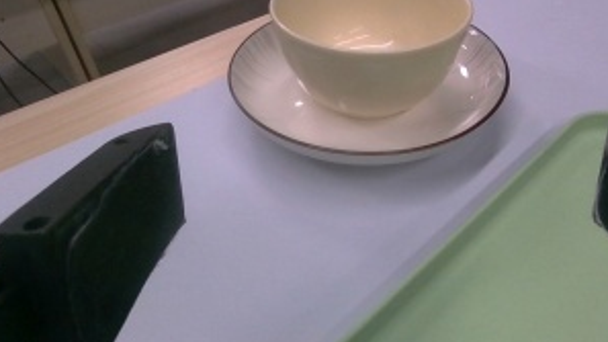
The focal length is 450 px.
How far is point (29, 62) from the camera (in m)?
1.264
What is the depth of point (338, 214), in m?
0.234
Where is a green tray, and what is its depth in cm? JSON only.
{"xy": [531, 289], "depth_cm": 19.4}
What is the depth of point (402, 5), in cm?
31.1
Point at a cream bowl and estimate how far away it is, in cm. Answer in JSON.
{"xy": [373, 19], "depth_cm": 32.2}
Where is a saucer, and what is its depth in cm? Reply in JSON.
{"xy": [379, 140], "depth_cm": 27.0}
